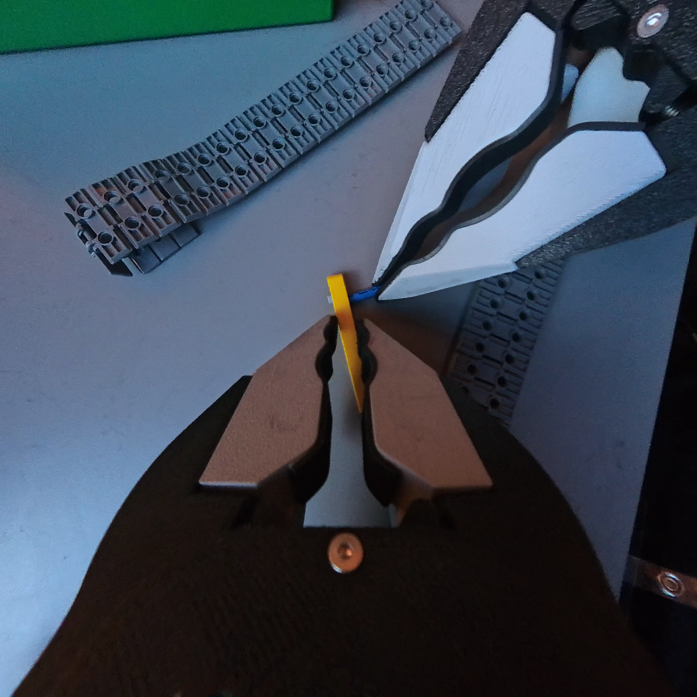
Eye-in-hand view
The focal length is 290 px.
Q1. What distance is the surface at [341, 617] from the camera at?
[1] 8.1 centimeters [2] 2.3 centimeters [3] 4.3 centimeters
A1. 3

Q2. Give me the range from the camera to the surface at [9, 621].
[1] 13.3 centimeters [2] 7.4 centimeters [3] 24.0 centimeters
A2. 1

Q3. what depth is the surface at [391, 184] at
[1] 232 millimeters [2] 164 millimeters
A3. 2

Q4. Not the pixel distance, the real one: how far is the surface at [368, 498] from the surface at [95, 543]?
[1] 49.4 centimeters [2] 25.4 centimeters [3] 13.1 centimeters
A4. 3

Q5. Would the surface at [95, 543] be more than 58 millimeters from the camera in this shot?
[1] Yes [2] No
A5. 1

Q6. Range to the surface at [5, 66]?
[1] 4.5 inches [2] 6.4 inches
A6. 2

